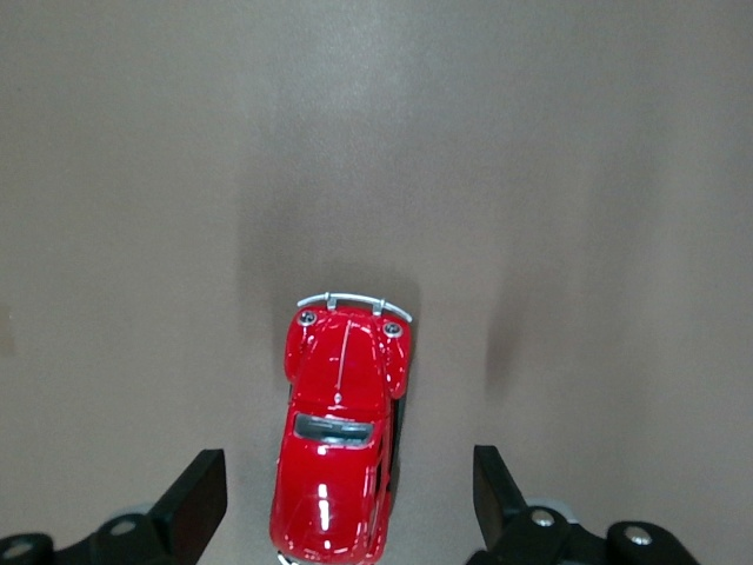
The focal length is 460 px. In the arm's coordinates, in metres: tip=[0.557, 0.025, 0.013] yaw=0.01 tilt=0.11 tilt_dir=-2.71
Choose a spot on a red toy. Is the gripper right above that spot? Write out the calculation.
Red toy: pixel (346, 347)
Going straight down, the gripper lands at: (351, 460)
Offset right in the picture ≈ 0.000 m
Offset up in the picture ≈ 0.042 m
Picture right, in the arm's axes = (cos(yaw), sin(yaw)) = (cos(0.01), sin(0.01)) = (1.000, 0.010)
Picture up, in the arm's axes = (-sin(yaw), cos(yaw)) = (-0.010, 1.000)
Move = offset right · picture right + offset up · picture up = 0.000 · (1.000, 0.010) + 0.042 · (-0.010, 1.000) = (0.000, 0.042) m
Target = tip + move = (0.557, 0.025) + (0.000, 0.042) = (0.557, 0.067) m
Distance to move = √(0.000² + 0.042²) = 0.042 m
Lined up (within 0.02 m)? 0.042 ≥ 0.02, so no
